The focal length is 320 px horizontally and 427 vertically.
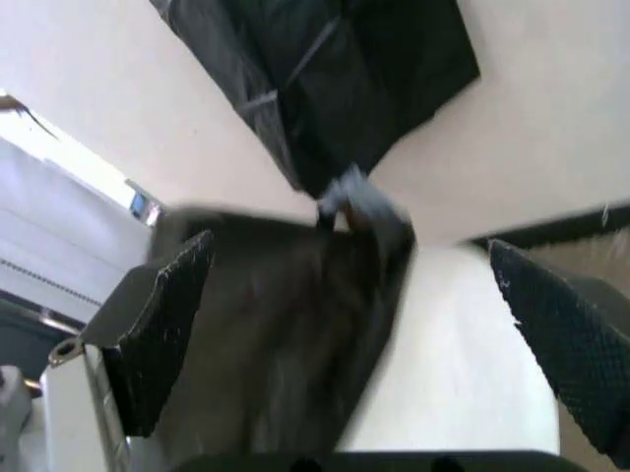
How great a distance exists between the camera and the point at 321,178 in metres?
0.413

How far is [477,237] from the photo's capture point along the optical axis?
0.603 m

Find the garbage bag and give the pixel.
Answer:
(285, 344)

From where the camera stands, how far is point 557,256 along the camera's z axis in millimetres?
548

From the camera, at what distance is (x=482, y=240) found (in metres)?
0.610
